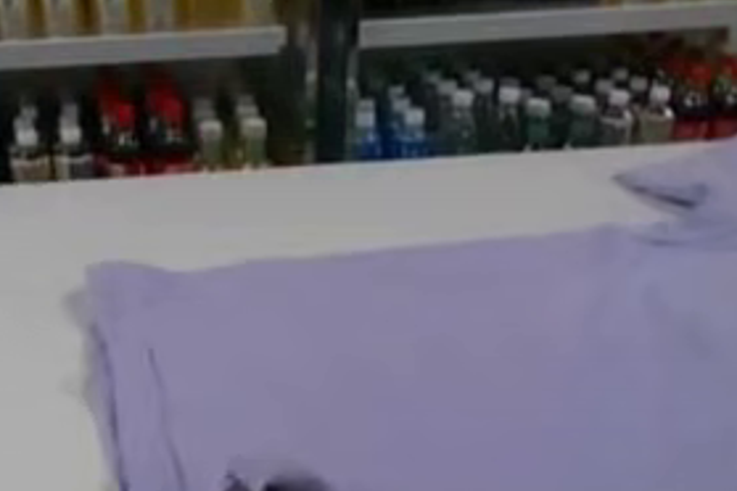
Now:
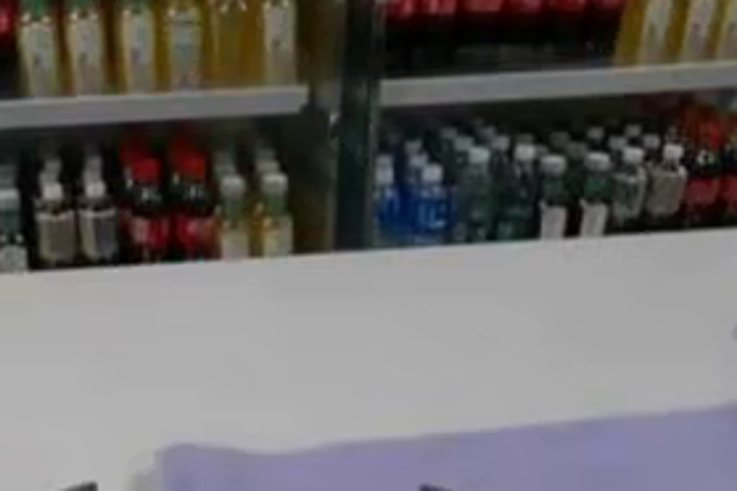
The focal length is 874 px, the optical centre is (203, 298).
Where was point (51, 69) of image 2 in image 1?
[22, 10]
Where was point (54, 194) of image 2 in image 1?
[28, 139]
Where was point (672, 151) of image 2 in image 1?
[659, 94]
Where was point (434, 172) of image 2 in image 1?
[416, 116]
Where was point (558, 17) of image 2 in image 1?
out of view
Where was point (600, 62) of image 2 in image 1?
[586, 0]
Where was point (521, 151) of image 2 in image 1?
[505, 95]
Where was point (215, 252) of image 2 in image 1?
hidden
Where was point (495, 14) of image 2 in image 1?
out of view
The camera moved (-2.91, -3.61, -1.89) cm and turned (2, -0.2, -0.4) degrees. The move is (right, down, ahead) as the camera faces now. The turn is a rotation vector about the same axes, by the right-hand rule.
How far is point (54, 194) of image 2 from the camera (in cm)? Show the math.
Same point in image 1: (28, 139)
Lens distortion: small
With the camera's turn undone = (28, 139) rotated by (-2, 0.2, 0.4) degrees = (33, 169)
Parallax in y = 169 - 194 = -25 px
Pixels from centre = 169 - 298 = -129 px
Depth = (focal length · move down - pixels from centre · move ahead) / parallax = (874 · (-3.61) - (-129) · (-1.89)) / (-25) = (-3155.14 - 243.81) / (-25) = -3398.95 / (-25) = 136.0 cm
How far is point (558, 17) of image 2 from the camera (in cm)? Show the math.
Same point in image 1: out of view, so can't triangulate
Depth ≈ 137.5 cm
